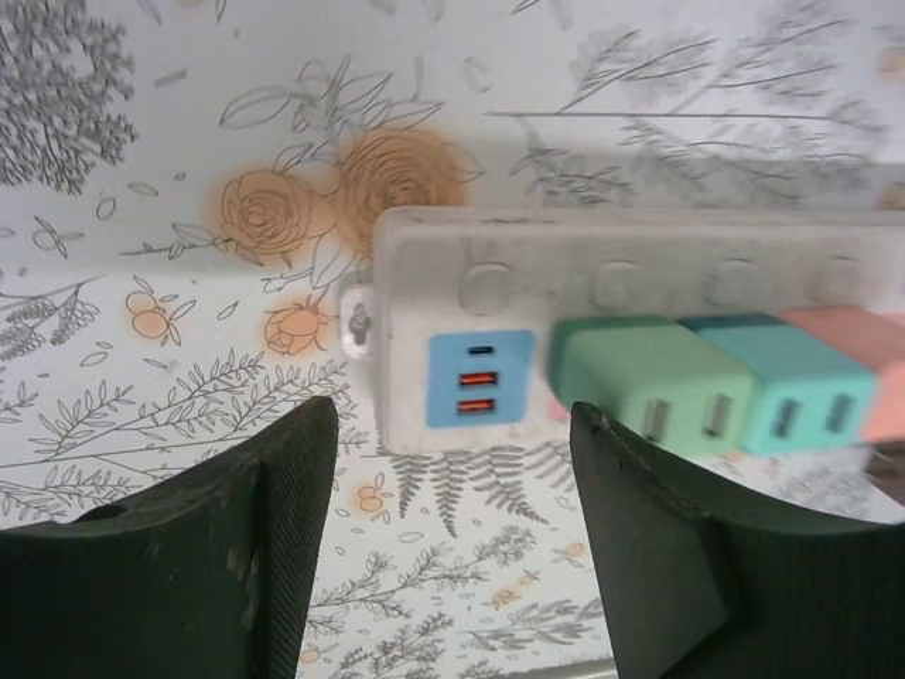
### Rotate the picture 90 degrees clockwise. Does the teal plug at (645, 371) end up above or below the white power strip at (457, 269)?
below

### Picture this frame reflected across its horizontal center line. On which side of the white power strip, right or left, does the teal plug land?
right

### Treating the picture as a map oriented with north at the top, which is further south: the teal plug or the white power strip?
the teal plug

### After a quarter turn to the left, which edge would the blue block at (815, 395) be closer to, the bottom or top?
top

